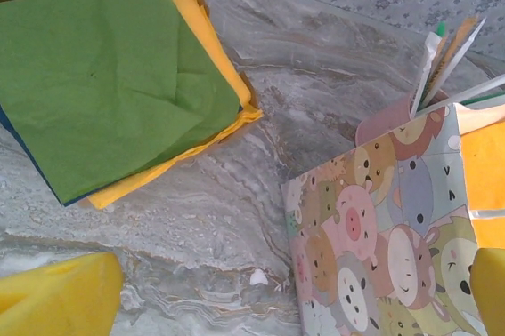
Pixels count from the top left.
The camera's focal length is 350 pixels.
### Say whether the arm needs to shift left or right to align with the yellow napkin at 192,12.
Pretty sure it's left.

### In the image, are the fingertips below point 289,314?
No.

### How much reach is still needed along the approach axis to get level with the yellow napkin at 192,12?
37.2 cm ahead.

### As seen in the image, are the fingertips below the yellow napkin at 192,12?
Yes.

